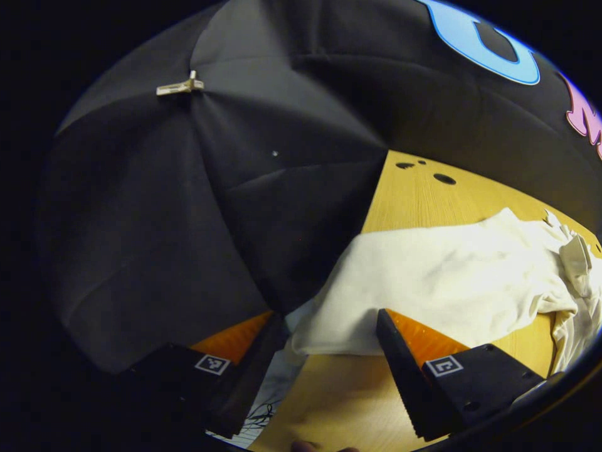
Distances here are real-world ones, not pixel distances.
Q1. how far is it pixel <435, 255> to pixel <398, 196>
Answer in a sentence.
A1. A straight line from pixel <435, 255> to pixel <398, 196> would be 14.3 centimetres long.

Q2. Find the distance between pixel <275, 245> and the camera. Answer in a sentence.
A2. The distance from the camera to pixel <275, 245> comes out to 55.4 centimetres.

Q3. Does pixel <398, 196> appear closer to the camera than pixel <372, 127> in this picture? Return a boolean.
A3. true

Q4. How far apart, point to point, are pixel <275, 245> and pixel <394, 93>? Answer in a sentence.
A4. The actual distance between pixel <275, 245> and pixel <394, 93> is close to 53.1 centimetres.

